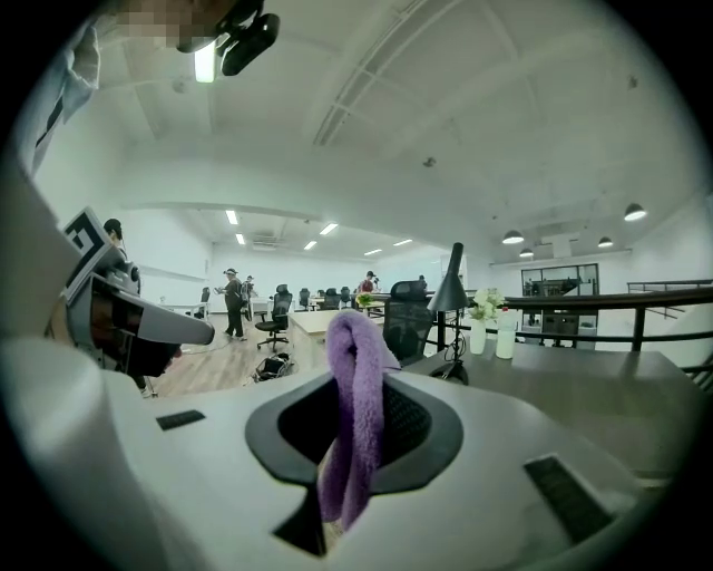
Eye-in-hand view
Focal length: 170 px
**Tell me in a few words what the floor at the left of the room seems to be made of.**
Wood or wood-look planks

**For the lamp at <450, 298> and the spot at pixel <334, 306>, whose distance to the camera is larger? Reply in plain English.**
Comparing how far the lamp at <450, 298> and the spot at pixel <334, 306> are from the camera, the farther is the spot at pixel <334, 306>.

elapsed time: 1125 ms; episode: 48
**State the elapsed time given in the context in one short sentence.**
The elapsed time is 1125 ms.

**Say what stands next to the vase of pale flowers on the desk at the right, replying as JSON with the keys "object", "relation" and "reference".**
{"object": "black desk lamp", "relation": "next to", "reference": "vase of pale flowers"}

**How far is the lamp at <450, 298> located from the spot at pixel <429, 312>? Reply in plain English.**
The Euclidean distance from the lamp at <450, 298> to the spot at pixel <429, 312> measures 2.4 feet.

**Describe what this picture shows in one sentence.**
A fisheye view of a bright white office-like room with desks, black chairs and several people in the background, and a folded purple cloth in the foreground.

